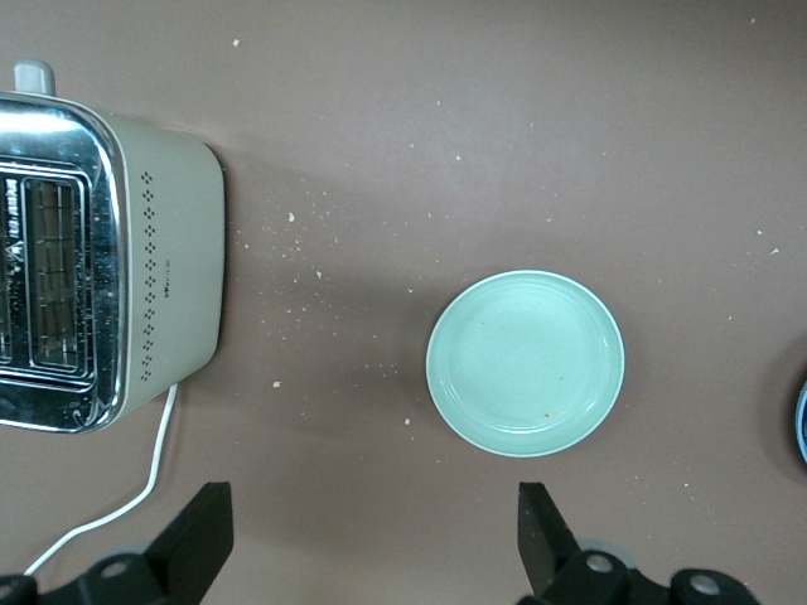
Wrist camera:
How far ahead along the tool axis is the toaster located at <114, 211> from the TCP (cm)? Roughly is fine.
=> Looking down the gripper's axis, the fingertips are behind the toaster located at <114, 211> by 18cm.
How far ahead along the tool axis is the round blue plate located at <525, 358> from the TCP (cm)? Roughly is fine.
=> Looking down the gripper's axis, the fingertips are behind the round blue plate located at <525, 358> by 35cm.
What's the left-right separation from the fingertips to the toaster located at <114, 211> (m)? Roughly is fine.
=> To be in line with the toaster located at <114, 211>, the fingertips should slide 0.19m left.
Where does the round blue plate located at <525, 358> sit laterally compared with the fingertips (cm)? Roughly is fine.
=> Compared with the fingertips, the round blue plate located at <525, 358> sits off to the side by 13cm right.
